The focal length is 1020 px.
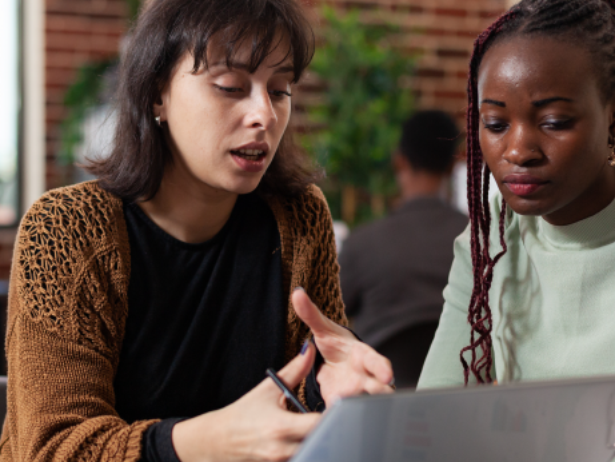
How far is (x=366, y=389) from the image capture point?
0.95 metres

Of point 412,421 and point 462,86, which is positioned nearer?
point 412,421

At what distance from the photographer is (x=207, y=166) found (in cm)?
124

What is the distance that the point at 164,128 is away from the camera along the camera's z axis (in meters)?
1.32

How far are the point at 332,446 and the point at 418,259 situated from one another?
2.10m

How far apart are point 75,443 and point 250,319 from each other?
365 millimetres

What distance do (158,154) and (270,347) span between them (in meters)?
0.29

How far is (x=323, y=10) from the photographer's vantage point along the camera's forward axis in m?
4.30

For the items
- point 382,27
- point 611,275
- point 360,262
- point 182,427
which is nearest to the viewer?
point 182,427

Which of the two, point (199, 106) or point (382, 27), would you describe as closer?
point (199, 106)

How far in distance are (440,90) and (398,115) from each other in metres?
0.51

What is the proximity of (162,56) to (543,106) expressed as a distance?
478 mm

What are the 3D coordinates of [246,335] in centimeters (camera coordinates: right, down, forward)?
(-8, 14, 133)

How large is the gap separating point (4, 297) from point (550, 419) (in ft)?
12.0

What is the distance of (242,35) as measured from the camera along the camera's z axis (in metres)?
1.24

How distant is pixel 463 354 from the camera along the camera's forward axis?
1.25 m

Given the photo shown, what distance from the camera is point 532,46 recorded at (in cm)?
110

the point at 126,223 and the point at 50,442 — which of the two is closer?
the point at 50,442

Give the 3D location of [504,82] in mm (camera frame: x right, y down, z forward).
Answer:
(211, -159, 1106)

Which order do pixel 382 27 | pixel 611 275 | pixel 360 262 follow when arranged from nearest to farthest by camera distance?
pixel 611 275 < pixel 360 262 < pixel 382 27

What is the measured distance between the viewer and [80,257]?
3.84 ft

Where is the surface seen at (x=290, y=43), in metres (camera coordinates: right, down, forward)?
(-0.02, -0.23, 1.29)

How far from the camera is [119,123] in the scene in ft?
4.42
